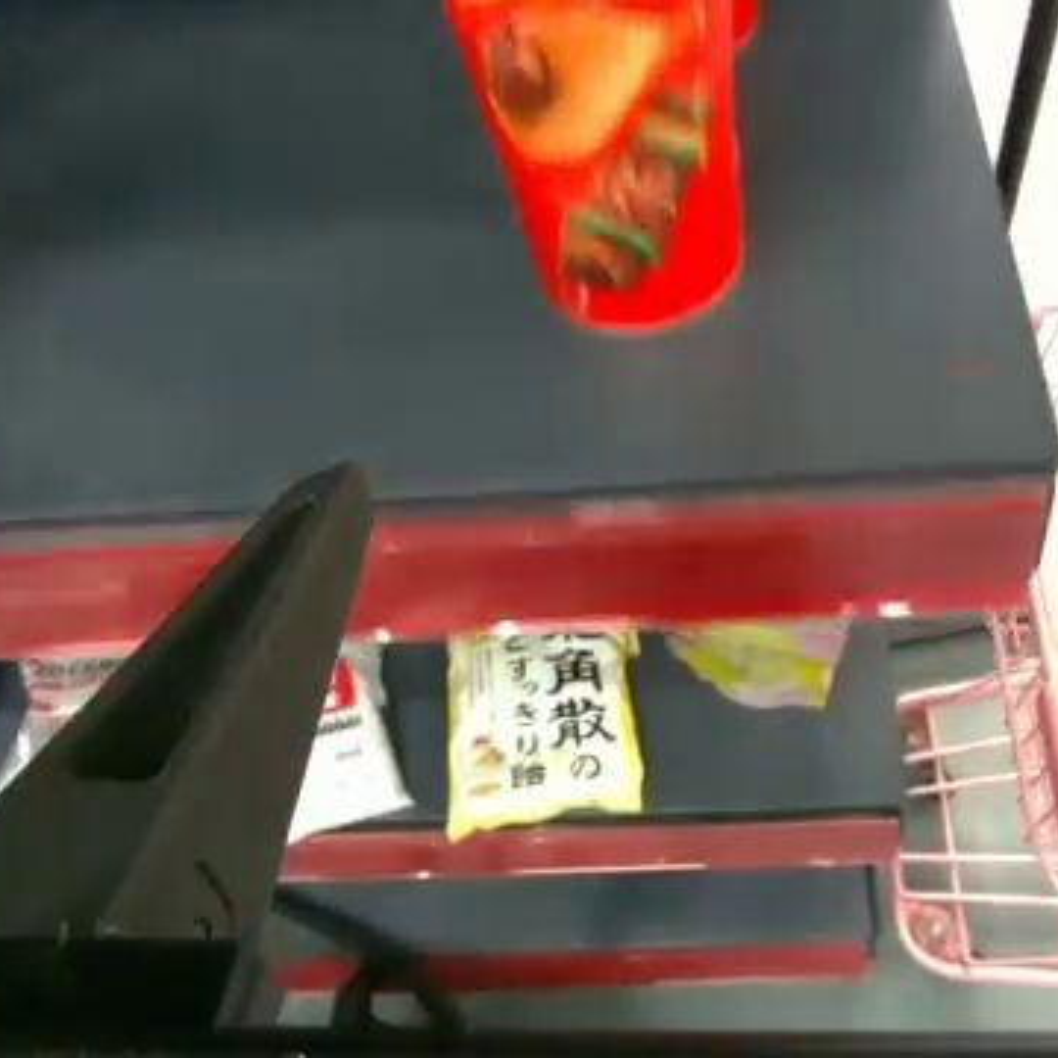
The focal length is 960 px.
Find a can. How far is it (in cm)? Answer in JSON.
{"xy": [601, 74], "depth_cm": 23.2}
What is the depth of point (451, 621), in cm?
30.1
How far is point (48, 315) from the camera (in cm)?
33.7
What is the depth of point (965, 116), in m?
0.34
